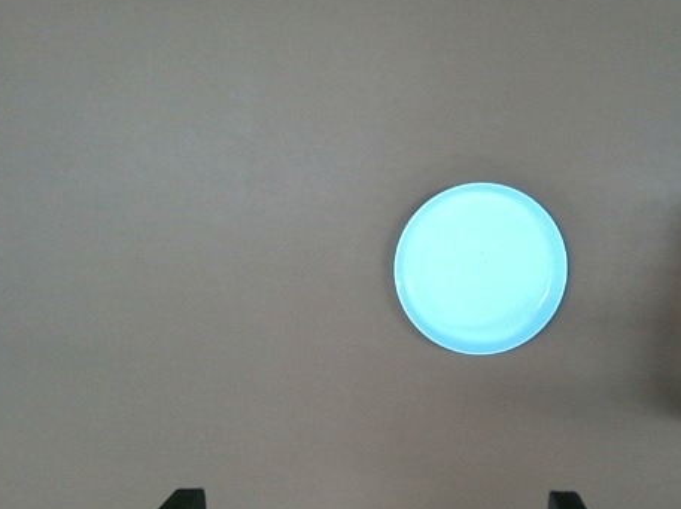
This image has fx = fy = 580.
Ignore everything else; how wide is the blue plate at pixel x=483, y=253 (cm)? roughly 18.5 cm
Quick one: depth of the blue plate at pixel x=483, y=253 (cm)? roughly 62.9 cm
